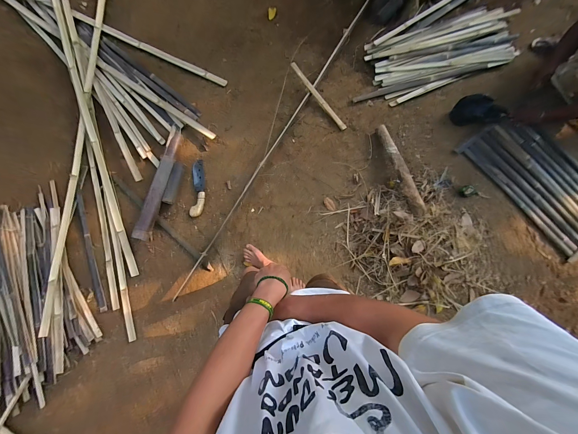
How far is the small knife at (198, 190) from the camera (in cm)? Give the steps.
Edges: (200, 159), (195, 217)
Actual size across the view ≈ 35.9 cm
Size in pixels = √((200 - 195)² + (217 - 159)²) = 58 px
Focal length ≈ 240 px
Distance = focal length × actual size / size in pixels = 240 × 35.9 / 58 = 148.6 cm
